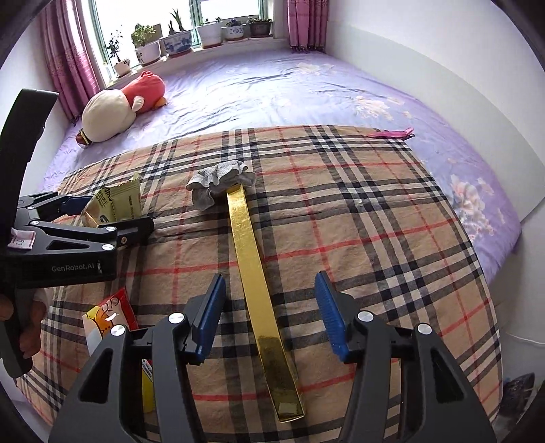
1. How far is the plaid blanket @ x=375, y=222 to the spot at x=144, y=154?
11.1 in.
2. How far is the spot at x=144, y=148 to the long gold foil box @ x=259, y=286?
10.1 in.
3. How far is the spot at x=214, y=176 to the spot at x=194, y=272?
2.9 in.
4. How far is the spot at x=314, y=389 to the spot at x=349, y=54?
67.4 in.
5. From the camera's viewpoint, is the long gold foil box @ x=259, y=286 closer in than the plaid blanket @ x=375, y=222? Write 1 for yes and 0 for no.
1
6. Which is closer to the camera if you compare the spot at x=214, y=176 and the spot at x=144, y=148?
The spot at x=214, y=176.
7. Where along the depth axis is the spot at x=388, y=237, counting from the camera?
5.6 in.
